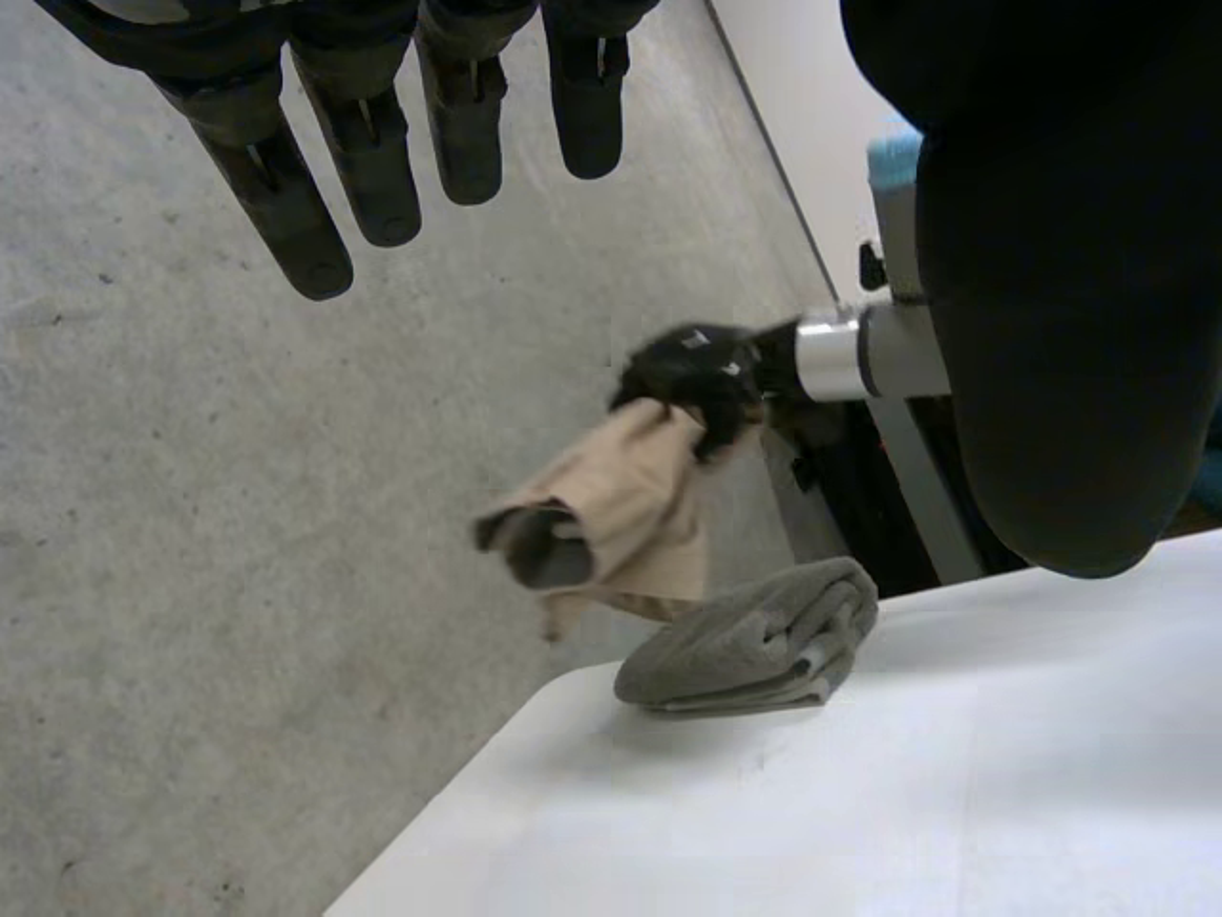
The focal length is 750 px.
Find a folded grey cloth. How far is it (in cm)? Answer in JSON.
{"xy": [758, 640], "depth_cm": 60.4}
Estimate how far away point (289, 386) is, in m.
0.798
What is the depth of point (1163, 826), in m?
0.356
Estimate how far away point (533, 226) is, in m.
1.275
